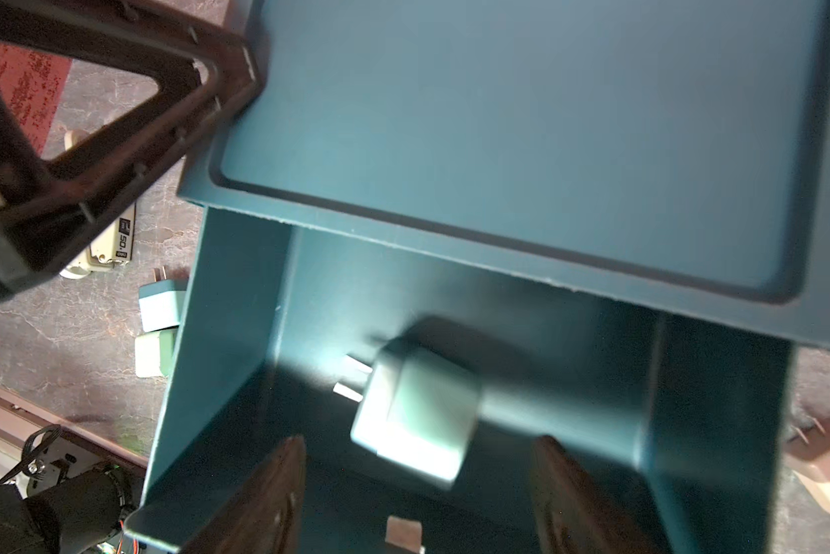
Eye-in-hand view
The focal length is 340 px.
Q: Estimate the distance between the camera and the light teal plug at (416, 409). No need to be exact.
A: 5 inches
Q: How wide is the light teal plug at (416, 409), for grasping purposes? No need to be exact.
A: 2 inches
